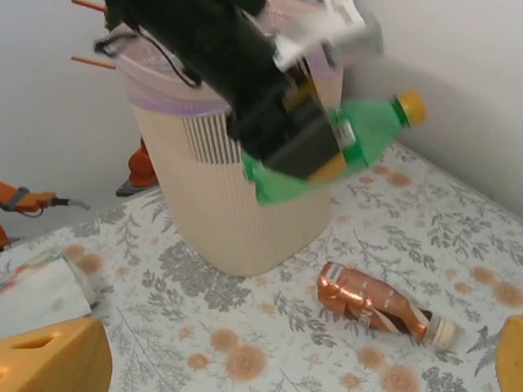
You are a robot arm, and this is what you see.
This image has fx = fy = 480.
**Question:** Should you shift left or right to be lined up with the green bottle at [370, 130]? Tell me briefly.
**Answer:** The answer is right.

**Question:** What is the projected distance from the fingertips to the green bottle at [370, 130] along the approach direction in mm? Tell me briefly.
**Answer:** Close to 295 millimetres.

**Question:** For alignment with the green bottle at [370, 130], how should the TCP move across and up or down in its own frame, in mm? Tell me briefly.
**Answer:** Move 56 millimetres to the right and 74 millimetres down.

